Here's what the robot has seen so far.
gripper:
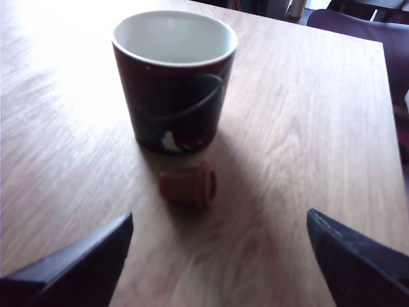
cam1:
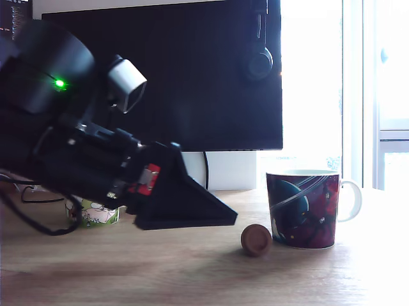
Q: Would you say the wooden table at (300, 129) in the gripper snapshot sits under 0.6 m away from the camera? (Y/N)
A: Y
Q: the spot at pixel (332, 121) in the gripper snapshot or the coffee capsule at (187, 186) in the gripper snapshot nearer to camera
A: coffee capsule at (187, 186) in the gripper snapshot
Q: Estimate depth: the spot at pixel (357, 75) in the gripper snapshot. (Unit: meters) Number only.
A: 0.339
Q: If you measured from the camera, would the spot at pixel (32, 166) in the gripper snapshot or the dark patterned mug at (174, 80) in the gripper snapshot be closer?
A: dark patterned mug at (174, 80) in the gripper snapshot
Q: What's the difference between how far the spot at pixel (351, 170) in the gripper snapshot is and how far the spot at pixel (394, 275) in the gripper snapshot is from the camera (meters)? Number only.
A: 0.150
